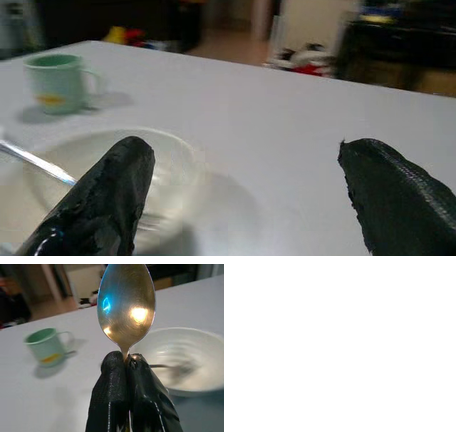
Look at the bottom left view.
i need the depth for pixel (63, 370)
360 millimetres.
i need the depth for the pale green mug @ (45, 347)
336 millimetres.
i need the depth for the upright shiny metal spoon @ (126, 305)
108 millimetres.
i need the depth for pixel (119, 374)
72 millimetres.
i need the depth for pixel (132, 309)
108 millimetres.
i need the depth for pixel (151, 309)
107 millimetres.
